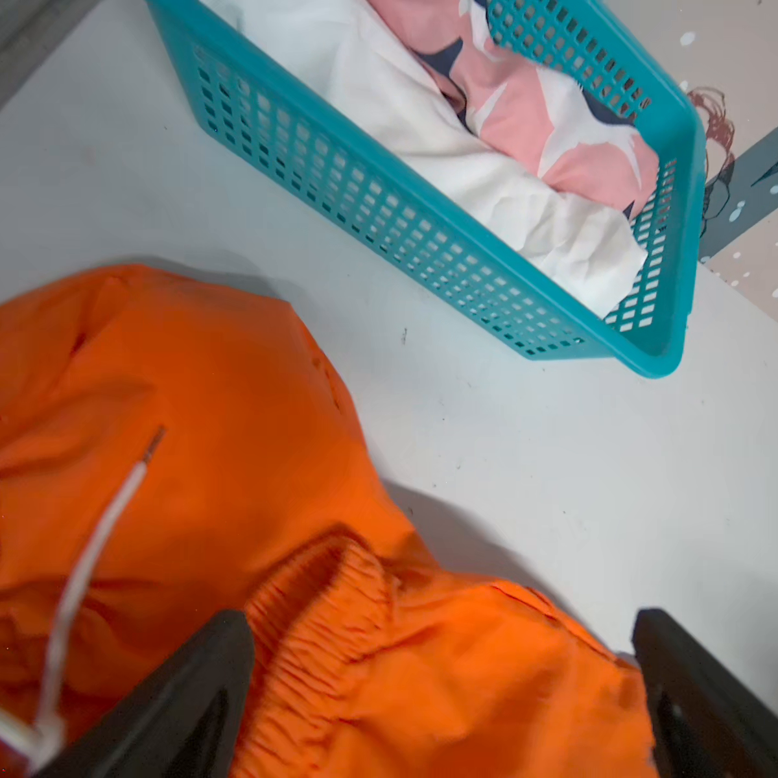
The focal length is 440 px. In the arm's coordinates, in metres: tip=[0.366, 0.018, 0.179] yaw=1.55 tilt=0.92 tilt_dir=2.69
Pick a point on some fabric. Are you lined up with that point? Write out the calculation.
Fabric: pixel (425, 671)
Spot straight below the gripper: (315, 585)
Error right in the image ≈ 0.059 m
Error up in the image ≈ -0.040 m
Image right, in the arm's axes = (cos(yaw), sin(yaw)) = (cos(1.55), sin(1.55)) = (0.021, 1.000)
Image up, in the arm's axes = (-sin(yaw), cos(yaw)) = (-1.000, 0.021)
Move = error right · image right + error up · image up = 0.059 · (0.021, 1.000) + (-0.040) · (-1.000, 0.021) = (0.041, 0.058) m
Target = tip + move = (0.366, 0.018) + (0.041, 0.058) = (0.407, 0.076) m
Distance to move = √(0.041² + 0.058²) = 0.071 m
Lined up (within 0.02 m)? 0.071 ≥ 0.02, so no
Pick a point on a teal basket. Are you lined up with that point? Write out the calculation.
Teal basket: pixel (270, 120)
Spot straight below the gripper: (315, 585)
Error right in the image ≈ -0.050 m
Error up in the image ≈ 0.207 m
Image right, in the arm's axes = (cos(yaw), sin(yaw)) = (cos(1.55), sin(1.55)) = (0.021, 1.000)
Image up, in the arm's axes = (-sin(yaw), cos(yaw)) = (-1.000, 0.021)
Move = error right · image right + error up · image up = -0.050 · (0.021, 1.000) + 0.207 · (-1.000, 0.021) = (-0.208, -0.046) m
Target = tip + move = (0.366, 0.018) + (-0.208, -0.046) = (0.158, -0.028) m
Distance to move = √((-0.208)² + (-0.046)²) = 0.213 m
Lined up (within 0.02 m)? 0.213 ≥ 0.02, so no
